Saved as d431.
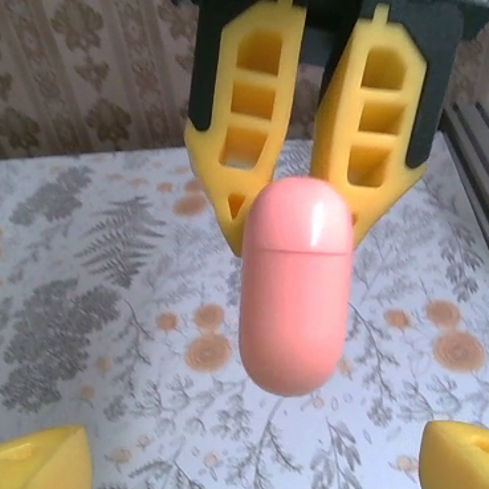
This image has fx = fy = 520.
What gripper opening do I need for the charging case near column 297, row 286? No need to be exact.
2 centimetres
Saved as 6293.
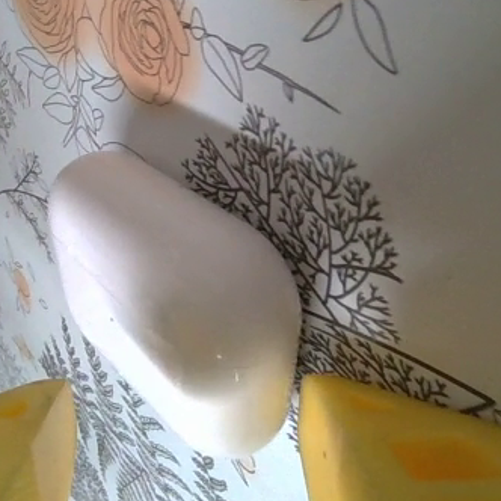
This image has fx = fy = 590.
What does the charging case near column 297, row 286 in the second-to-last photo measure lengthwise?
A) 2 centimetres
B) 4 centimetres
B) 4 centimetres
